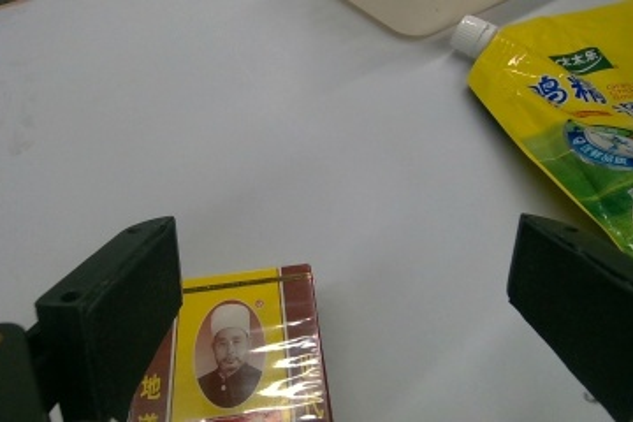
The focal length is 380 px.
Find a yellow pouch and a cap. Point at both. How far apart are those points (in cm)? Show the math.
Yellow pouch: pixel (572, 81), depth ≈ 20.6 cm
Cap: pixel (475, 30), depth ≈ 22.3 cm
Offset across the image ≈ 5.7 cm
Depth offset = 22.3 - 20.6 = 1.7 cm
Distance = sqrt(offset across the image^2 + depth offset^2) = sqrt(5.7^2 + 1.7^2) = 5.9 cm
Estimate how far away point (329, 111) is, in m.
0.22
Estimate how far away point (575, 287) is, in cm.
6.2
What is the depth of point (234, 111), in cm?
22.2
